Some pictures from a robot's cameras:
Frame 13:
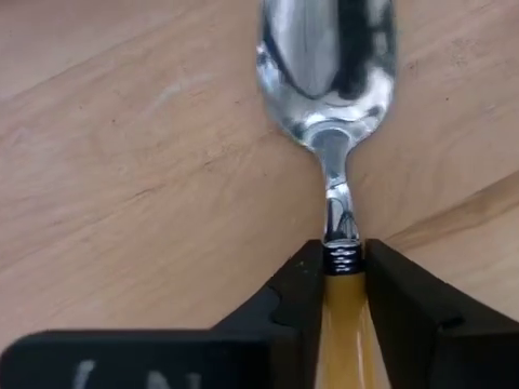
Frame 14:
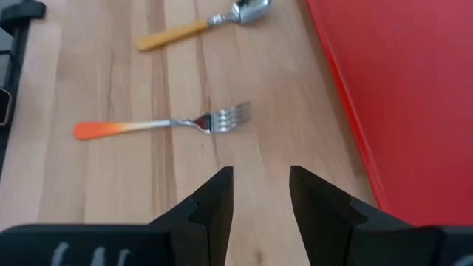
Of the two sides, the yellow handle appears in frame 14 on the left.
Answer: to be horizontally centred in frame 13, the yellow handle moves left.
